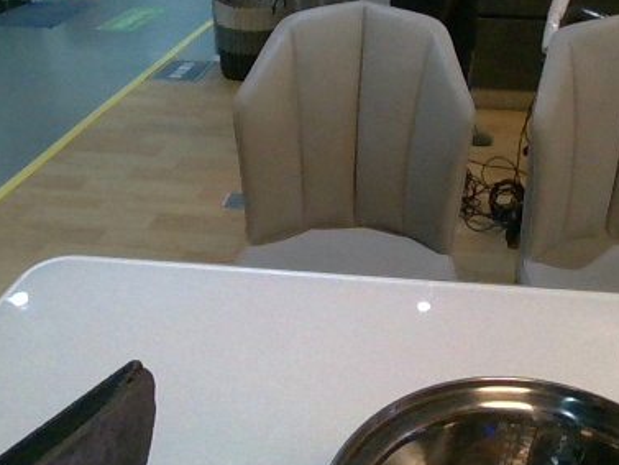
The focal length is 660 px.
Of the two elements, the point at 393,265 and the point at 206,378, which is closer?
the point at 206,378

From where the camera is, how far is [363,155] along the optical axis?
145.1 cm

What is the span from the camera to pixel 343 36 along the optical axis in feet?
4.480

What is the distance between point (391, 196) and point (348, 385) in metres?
0.873

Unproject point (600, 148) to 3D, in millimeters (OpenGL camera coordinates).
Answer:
(609, 176, -1334)

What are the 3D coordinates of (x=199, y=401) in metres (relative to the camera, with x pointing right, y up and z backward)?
(-0.102, -0.158, -0.618)

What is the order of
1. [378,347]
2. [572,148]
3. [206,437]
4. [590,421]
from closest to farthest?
[590,421], [206,437], [378,347], [572,148]

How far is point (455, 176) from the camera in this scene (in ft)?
4.319

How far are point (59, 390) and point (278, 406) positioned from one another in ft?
0.690

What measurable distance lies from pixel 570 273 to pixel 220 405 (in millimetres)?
947

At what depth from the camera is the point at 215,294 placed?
773 mm

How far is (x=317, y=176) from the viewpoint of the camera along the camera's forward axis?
1.475 meters

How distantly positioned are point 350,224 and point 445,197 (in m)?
0.267

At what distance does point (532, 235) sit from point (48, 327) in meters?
0.986

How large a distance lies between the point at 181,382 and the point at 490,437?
33.9 centimetres

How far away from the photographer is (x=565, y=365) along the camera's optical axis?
2.114 ft

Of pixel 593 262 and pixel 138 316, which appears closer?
pixel 138 316

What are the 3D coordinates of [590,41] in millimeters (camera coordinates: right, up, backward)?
(565, 384, -1288)

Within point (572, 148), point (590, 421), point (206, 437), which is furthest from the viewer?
point (572, 148)

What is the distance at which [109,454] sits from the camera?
0.280 feet

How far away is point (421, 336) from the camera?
69.5 cm

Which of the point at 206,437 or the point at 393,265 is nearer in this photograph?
the point at 206,437

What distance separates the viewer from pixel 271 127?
1381mm
